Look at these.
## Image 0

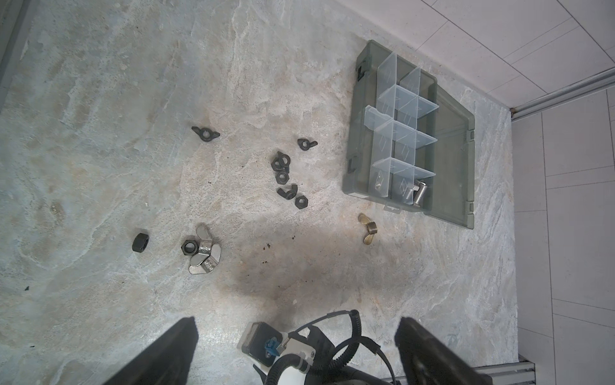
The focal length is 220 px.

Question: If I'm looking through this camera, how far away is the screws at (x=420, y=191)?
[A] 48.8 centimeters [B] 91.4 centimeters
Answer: A

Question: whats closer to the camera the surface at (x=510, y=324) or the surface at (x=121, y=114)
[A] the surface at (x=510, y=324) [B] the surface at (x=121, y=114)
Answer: B

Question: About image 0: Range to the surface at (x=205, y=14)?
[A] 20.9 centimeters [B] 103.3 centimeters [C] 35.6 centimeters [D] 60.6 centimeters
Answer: C

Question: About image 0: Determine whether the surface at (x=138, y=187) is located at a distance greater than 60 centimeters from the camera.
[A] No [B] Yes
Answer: A

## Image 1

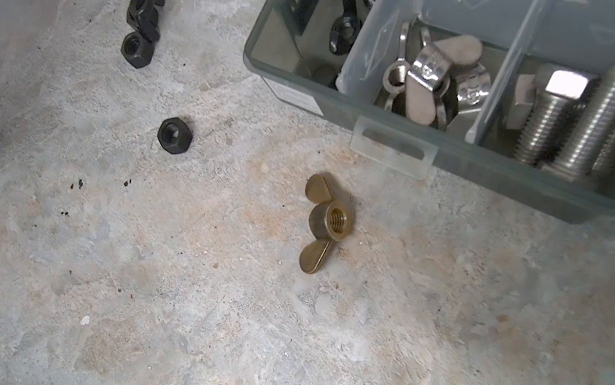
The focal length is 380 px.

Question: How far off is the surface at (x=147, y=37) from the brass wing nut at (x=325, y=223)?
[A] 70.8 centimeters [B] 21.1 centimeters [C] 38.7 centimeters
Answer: B

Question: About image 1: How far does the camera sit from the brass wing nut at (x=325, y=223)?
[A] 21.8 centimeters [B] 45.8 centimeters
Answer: A

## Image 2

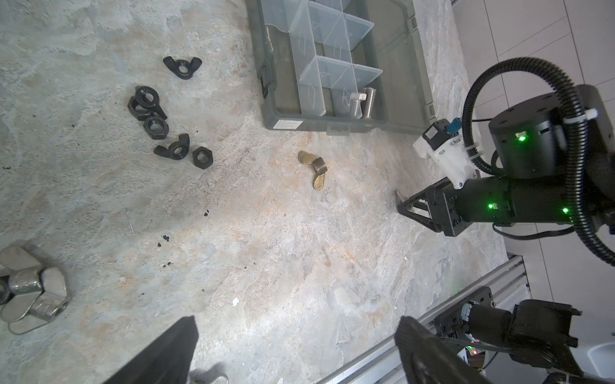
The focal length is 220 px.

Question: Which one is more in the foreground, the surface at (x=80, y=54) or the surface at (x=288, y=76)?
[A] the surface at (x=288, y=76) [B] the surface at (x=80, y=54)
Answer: B

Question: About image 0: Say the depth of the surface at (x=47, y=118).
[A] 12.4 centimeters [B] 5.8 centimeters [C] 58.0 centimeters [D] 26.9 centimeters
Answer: D

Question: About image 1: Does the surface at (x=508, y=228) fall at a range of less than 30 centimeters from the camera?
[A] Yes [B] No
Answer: A

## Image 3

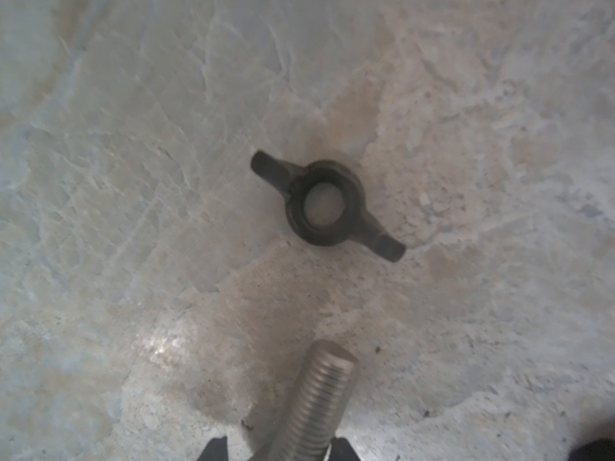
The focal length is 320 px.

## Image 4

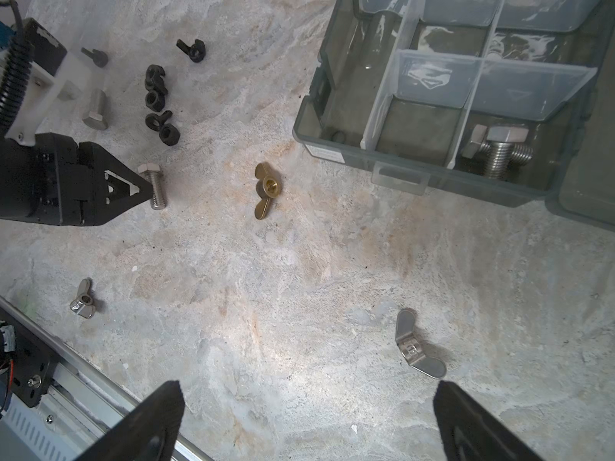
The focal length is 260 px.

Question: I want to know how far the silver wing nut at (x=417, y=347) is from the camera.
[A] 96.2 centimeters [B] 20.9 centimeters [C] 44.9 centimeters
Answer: B

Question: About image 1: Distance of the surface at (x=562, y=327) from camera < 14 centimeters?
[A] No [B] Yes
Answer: A

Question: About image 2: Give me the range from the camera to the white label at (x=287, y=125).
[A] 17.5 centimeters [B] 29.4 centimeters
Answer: B

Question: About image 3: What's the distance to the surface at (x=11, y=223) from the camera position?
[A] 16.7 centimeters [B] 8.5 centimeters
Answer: B

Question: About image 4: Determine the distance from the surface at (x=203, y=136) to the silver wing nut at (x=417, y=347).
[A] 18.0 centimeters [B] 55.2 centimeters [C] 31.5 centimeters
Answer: C

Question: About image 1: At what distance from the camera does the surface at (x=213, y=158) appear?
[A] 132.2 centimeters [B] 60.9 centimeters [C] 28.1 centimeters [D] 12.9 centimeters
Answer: C

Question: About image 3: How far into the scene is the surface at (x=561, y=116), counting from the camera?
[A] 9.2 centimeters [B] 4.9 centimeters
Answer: A

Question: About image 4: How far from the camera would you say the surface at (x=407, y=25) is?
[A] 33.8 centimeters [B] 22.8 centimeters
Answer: B

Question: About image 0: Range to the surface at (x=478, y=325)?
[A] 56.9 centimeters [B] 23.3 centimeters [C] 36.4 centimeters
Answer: A

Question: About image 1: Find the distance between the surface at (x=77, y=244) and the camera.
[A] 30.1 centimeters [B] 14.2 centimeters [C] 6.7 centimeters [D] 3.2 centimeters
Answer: A

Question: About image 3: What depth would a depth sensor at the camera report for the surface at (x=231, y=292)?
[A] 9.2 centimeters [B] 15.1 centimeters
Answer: A

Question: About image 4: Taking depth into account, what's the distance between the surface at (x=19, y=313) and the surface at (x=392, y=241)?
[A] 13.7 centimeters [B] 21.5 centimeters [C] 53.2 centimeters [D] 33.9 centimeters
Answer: C

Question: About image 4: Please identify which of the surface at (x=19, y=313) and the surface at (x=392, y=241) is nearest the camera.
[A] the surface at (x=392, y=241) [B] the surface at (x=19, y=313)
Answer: A

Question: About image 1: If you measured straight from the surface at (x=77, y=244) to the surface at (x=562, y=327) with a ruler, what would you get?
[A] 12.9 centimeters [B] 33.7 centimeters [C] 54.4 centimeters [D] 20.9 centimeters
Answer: B

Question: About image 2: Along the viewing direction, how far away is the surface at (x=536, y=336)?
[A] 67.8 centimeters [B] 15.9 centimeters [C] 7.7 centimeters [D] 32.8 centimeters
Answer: D

